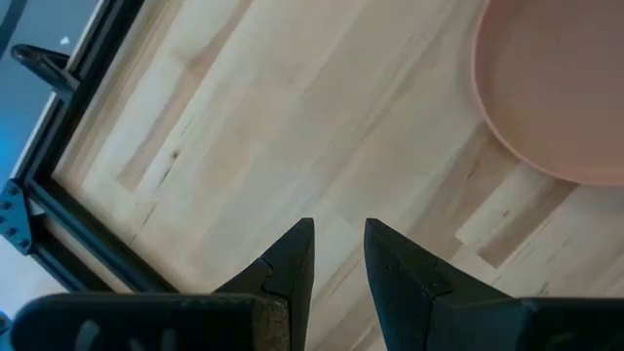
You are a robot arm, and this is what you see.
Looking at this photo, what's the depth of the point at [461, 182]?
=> 26.3 centimeters
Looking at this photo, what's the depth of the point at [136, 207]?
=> 33.1 centimeters
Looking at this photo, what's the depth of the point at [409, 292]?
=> 7.0 centimeters
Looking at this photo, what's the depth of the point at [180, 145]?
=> 31.4 centimeters
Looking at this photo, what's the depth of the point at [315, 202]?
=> 29.1 centimeters
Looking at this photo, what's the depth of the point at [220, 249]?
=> 31.5 centimeters
